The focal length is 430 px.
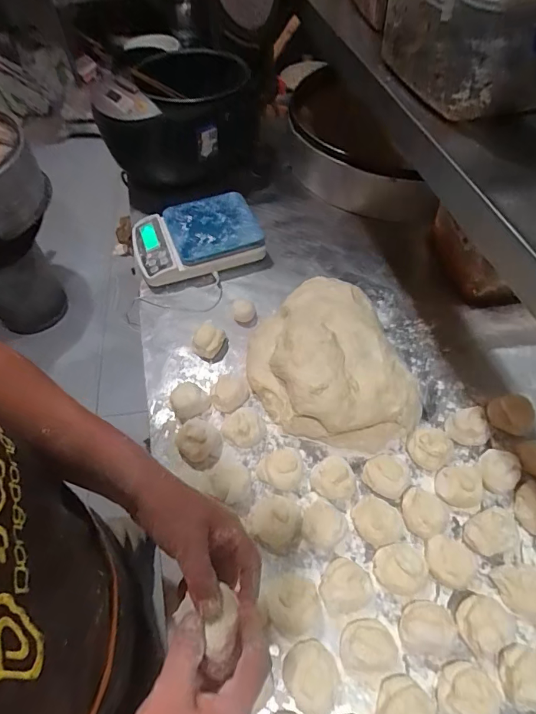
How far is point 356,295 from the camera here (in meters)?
0.667

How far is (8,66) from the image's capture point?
187.2 cm

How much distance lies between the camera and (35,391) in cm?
37.7

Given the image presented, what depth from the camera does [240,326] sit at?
0.697 metres

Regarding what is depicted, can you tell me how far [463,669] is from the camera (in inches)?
16.67

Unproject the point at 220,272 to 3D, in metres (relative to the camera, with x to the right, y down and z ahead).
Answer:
(-0.081, -0.143, 0.736)

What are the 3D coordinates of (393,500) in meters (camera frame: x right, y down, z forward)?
(0.153, 0.176, 0.534)

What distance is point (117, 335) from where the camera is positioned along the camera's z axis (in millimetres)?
1601

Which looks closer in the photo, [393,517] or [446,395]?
[393,517]

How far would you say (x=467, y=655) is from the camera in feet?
1.457

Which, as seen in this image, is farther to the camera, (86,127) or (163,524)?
(86,127)

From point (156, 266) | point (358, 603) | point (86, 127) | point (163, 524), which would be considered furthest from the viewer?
point (86, 127)

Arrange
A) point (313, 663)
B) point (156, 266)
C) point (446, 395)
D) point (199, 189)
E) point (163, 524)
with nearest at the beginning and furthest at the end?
point (163, 524) → point (313, 663) → point (446, 395) → point (156, 266) → point (199, 189)

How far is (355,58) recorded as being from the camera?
588mm

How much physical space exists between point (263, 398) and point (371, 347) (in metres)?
0.162

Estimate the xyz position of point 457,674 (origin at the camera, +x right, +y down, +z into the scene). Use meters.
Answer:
(0.184, 0.308, 0.421)

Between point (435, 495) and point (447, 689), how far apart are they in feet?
0.620

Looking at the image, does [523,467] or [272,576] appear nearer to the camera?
[272,576]

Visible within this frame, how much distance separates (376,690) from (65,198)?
2184 mm

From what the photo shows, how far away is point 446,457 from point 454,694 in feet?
0.812

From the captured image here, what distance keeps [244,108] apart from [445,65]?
489mm

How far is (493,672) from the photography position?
1.430 feet
